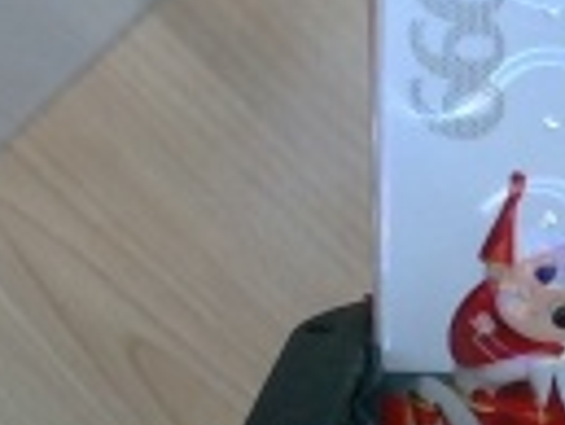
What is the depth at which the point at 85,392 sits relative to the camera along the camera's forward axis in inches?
9.52

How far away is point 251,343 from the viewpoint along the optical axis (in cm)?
23.8

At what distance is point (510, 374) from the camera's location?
86 millimetres

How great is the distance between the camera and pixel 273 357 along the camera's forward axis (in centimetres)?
23.7

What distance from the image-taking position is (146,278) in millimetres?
245

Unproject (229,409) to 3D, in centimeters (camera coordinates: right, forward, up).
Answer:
(-1.2, 23.6, -4.8)

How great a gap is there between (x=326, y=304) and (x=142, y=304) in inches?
1.76

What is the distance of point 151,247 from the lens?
246mm

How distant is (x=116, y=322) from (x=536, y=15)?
174 millimetres

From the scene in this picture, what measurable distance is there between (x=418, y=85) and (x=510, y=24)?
10mm

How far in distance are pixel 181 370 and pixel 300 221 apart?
0.152ft

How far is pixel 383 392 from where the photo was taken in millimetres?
90

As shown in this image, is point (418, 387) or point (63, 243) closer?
point (418, 387)

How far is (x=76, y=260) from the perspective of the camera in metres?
0.248

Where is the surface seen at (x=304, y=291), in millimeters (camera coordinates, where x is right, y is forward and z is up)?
(6, 239, -20)

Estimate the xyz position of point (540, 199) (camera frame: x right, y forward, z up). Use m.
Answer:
(0.024, 0.087, 0.001)

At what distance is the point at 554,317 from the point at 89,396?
0.175 m

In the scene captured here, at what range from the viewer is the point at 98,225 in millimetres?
249

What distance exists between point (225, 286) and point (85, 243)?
0.036 m

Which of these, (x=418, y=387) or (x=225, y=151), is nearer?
(x=418, y=387)
